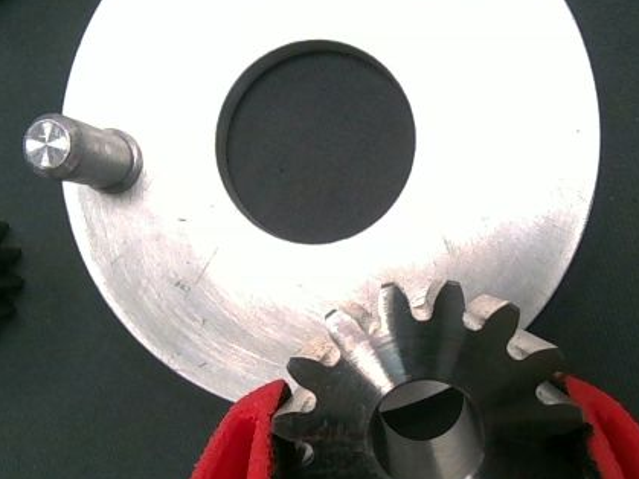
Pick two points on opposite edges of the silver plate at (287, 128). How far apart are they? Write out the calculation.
Physical span ≈ 13.1 cm
Edge pixels: (66, 186), (584, 52)
Apparent span = √((584 − 66)² + (186 − 52)²) = 535 px
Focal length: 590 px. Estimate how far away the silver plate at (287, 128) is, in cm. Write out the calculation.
Distance = focal length × physical span / apparent span = 590 × 13.1 / 535 = 14.4 cm
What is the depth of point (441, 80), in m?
0.14
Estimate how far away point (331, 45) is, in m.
0.14
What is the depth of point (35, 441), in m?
0.16
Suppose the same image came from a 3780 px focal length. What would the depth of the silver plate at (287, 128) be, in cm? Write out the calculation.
Distance = focal length × physical span / apparent span = 3780 × 13.1 / 535 = 92.6 cm
